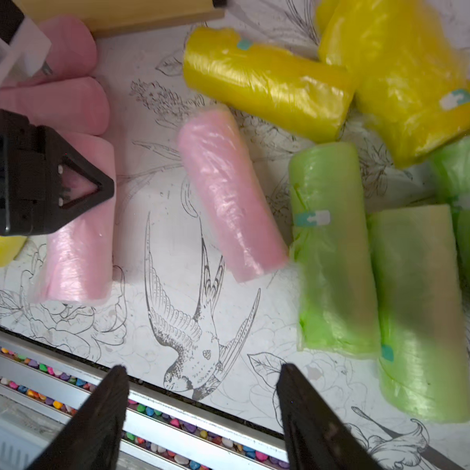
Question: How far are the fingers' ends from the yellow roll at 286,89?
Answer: 7.6 in

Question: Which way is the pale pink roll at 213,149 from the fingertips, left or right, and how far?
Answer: right 0.3 in

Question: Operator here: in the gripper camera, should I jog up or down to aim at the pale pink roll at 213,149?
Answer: up

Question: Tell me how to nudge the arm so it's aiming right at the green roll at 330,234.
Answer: right 3.6 in, then up 0.1 in

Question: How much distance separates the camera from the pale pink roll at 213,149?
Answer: 8.4 in

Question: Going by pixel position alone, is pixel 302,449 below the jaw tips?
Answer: yes

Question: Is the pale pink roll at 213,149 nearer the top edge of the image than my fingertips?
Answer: yes

